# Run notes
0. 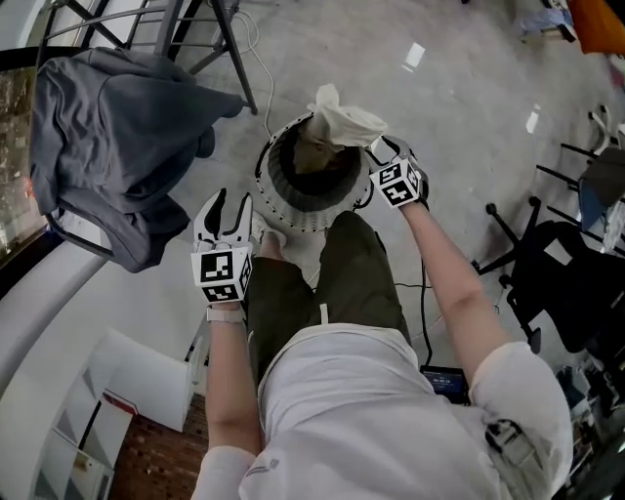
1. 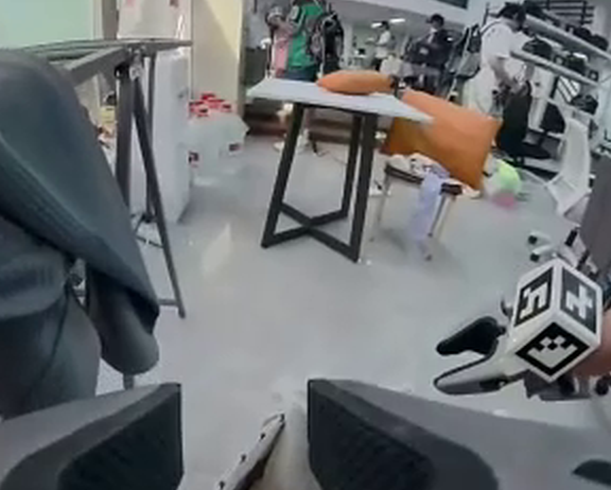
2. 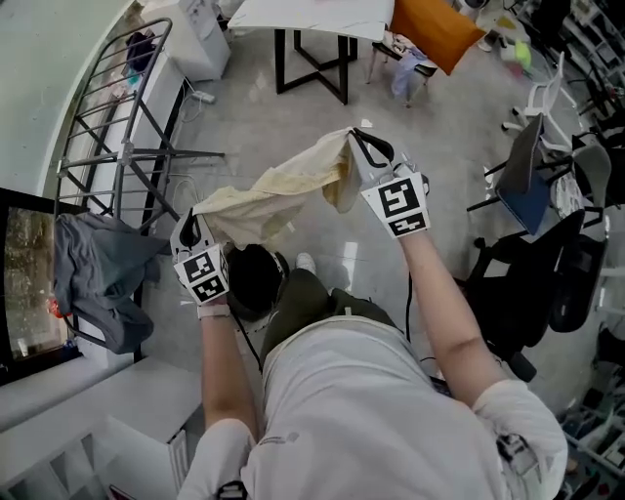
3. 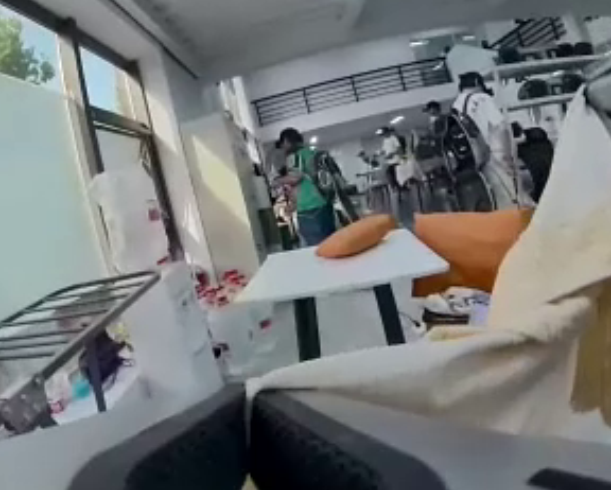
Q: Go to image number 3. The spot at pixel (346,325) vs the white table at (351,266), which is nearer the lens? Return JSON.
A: {"answer": "white table at (351,266)"}
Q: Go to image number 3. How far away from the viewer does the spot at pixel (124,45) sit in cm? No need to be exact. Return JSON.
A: {"answer_cm": 208}
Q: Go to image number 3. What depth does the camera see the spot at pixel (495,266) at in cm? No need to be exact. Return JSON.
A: {"answer_cm": 126}
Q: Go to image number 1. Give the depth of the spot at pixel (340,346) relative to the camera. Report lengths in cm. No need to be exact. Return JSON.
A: {"answer_cm": 114}
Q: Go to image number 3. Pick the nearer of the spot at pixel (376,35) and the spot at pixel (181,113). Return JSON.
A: {"answer": "spot at pixel (181,113)"}
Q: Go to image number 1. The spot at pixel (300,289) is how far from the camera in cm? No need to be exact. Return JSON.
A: {"answer_cm": 135}
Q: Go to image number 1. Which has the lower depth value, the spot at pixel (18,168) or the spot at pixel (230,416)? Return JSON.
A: {"answer": "spot at pixel (18,168)"}
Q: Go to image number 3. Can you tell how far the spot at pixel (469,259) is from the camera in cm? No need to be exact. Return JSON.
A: {"answer_cm": 133}
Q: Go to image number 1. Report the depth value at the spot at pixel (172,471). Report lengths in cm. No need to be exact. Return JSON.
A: {"answer_cm": 9}
